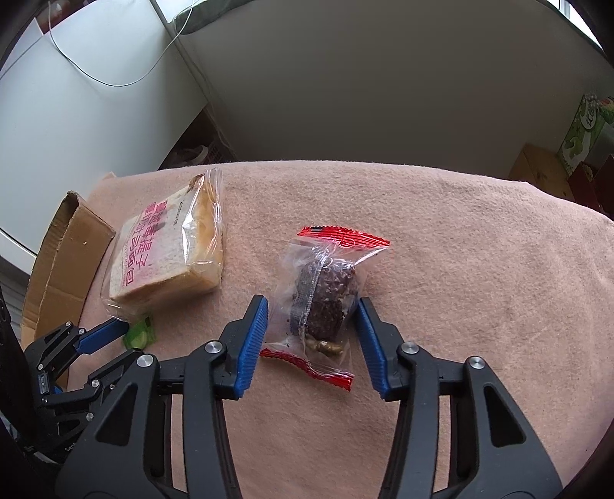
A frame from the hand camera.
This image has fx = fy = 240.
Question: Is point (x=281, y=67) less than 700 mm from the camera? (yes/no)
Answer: Yes

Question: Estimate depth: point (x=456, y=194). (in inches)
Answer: I'd say 5.4 in.

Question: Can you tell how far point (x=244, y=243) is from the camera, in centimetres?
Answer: It's about 16.2 cm away.

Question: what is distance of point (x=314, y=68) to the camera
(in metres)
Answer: Somewhere near 0.455 m.

